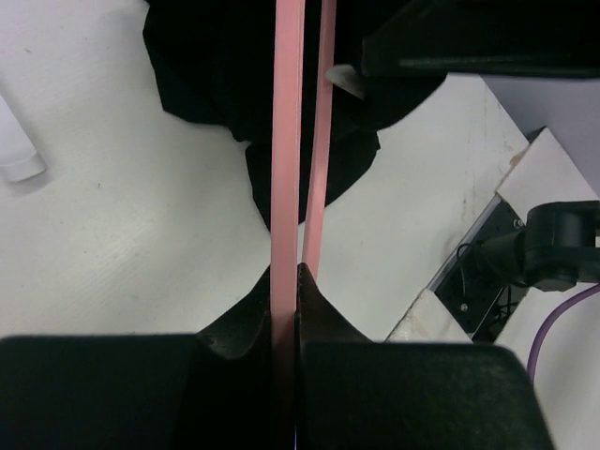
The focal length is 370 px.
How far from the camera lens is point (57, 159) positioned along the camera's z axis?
318 mm

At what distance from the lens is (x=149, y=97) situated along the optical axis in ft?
1.19

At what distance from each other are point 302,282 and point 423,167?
425mm

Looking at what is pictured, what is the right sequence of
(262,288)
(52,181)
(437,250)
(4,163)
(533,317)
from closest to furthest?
(262,288)
(4,163)
(52,181)
(437,250)
(533,317)

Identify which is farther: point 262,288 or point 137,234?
point 137,234

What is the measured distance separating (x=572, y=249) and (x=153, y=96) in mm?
446

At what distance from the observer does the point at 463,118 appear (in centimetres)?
55.1

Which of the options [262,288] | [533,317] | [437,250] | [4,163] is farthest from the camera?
[533,317]

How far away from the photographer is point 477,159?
54.4 cm

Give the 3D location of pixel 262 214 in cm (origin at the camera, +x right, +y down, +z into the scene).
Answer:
(-4.5, -1.4, 38.1)

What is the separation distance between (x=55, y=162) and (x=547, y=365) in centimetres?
64.0

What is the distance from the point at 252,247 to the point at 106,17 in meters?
0.27

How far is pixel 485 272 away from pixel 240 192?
1.067 ft

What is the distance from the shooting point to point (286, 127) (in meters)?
0.09

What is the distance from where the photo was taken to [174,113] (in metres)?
0.36

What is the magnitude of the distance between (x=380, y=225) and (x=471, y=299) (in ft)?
0.51

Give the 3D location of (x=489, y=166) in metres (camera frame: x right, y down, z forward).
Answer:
(0.280, -0.094, 0.552)

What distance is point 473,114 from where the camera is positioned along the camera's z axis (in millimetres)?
564

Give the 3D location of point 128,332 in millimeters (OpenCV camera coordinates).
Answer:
(-152, 90, 311)

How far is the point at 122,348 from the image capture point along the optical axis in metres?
0.04

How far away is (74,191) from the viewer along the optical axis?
31.8cm

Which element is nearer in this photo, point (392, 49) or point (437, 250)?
point (392, 49)

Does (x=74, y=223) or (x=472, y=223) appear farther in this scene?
(x=472, y=223)
